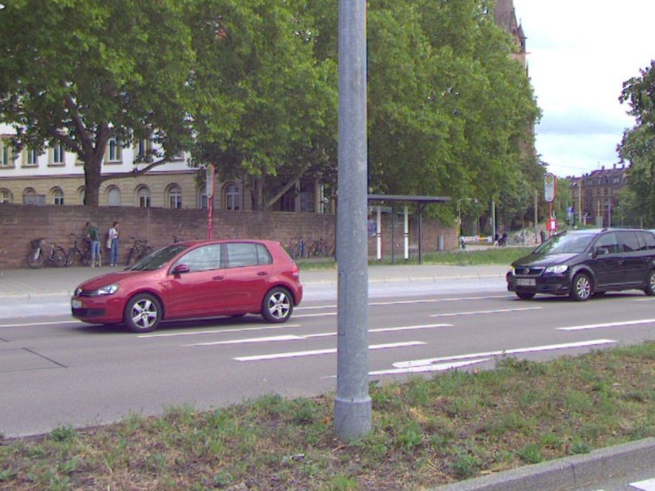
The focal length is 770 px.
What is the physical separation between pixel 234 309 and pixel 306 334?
4.17m

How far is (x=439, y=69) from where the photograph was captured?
40.1 m

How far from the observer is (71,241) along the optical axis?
2746 cm

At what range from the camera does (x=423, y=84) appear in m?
38.6

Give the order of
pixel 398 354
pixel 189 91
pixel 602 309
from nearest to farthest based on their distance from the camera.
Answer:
pixel 398 354 < pixel 602 309 < pixel 189 91

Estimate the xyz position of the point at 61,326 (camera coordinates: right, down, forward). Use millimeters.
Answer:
(-4363, 1281, 12328)

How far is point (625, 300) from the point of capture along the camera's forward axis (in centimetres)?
1655

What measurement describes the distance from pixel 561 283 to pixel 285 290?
756 centimetres

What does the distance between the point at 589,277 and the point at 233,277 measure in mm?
9246

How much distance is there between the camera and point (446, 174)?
50.2m

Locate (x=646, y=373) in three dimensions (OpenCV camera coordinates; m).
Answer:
(2.83, 1.09, 7.41)

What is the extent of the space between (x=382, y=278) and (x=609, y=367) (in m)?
16.3

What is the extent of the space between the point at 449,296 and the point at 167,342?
29.8 feet

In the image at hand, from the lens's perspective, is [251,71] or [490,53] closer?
[251,71]

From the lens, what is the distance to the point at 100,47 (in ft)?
68.0

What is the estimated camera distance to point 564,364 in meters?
7.58

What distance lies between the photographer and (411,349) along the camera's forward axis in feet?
31.7

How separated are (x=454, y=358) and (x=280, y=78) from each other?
20220 mm

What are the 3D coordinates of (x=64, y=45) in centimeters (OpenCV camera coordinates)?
(-777, -568, 2193)

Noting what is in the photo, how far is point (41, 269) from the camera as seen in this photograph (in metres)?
22.6

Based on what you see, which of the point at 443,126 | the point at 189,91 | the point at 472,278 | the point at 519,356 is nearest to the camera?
the point at 519,356

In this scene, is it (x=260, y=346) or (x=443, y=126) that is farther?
(x=443, y=126)
